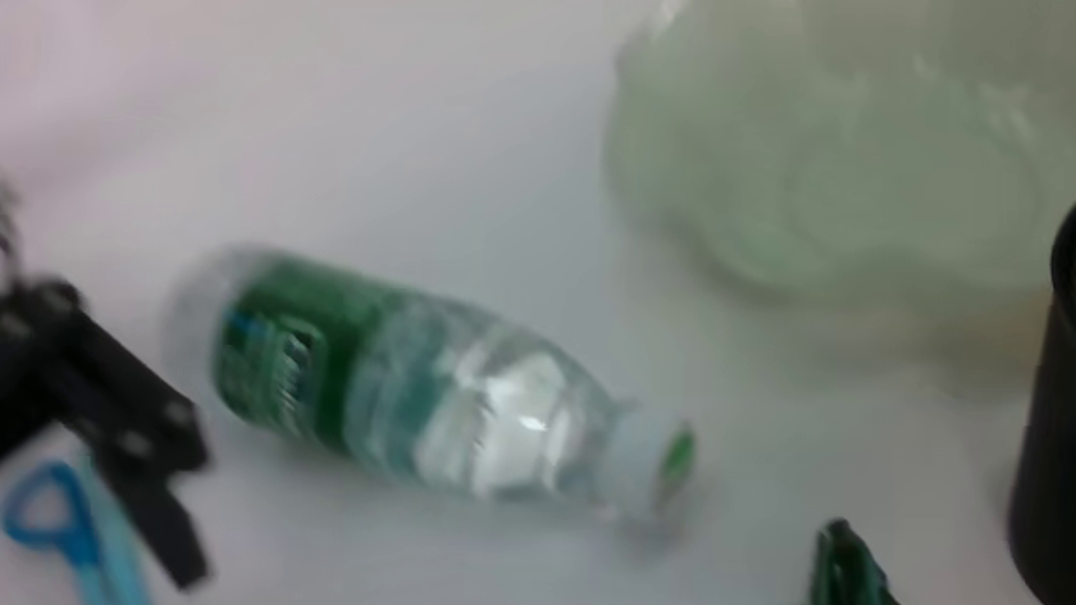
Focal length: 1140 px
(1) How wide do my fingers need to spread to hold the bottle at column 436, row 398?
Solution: 5.7 cm
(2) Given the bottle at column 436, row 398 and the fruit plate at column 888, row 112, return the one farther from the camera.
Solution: the fruit plate
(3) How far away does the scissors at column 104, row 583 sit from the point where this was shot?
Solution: 36.0 cm
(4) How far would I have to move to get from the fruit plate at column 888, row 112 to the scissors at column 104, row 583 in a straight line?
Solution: 33.5 cm
